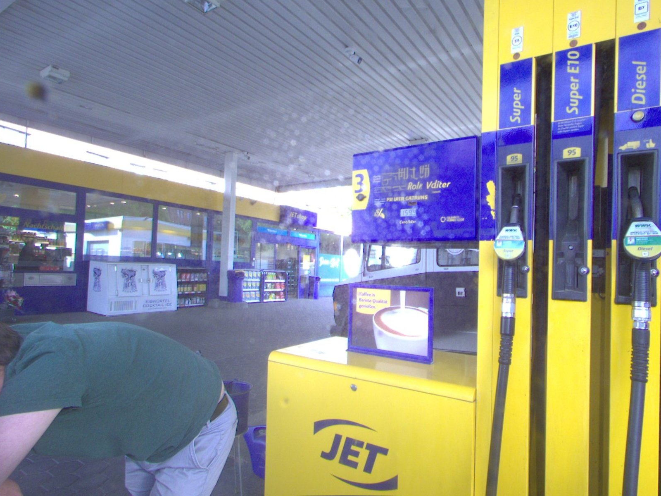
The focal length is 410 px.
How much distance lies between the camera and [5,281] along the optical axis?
817 cm

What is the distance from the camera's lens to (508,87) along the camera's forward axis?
1.16 m

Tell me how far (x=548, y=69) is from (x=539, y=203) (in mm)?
387

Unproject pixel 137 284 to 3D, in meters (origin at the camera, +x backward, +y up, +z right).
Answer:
(-10.09, -0.87, -4.71)

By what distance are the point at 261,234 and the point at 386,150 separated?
1372 centimetres

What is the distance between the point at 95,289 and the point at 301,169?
7.52 m

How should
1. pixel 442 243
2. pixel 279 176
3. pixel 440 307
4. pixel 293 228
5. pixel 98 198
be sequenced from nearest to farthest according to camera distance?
pixel 442 243, pixel 440 307, pixel 98 198, pixel 279 176, pixel 293 228

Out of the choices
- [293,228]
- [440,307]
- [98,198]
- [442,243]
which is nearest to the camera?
[442,243]

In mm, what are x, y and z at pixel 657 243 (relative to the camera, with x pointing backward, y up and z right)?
(-1027, 11, 851)

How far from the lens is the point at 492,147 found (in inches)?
54.6

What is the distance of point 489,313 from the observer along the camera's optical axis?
16.6 ft

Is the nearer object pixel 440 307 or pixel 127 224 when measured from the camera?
pixel 440 307

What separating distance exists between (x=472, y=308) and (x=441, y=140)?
4.26m

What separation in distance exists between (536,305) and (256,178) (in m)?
13.3

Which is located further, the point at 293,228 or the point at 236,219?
the point at 293,228

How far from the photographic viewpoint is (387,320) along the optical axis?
5906mm

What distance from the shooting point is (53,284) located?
9489mm

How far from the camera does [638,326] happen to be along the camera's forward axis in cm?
413

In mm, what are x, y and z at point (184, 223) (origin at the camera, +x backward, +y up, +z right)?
(-17548, 996, -6190)

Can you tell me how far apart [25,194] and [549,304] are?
12.8m

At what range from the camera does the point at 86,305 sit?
10.0m

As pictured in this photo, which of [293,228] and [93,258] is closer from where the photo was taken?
[93,258]

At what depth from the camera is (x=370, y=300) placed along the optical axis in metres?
6.06
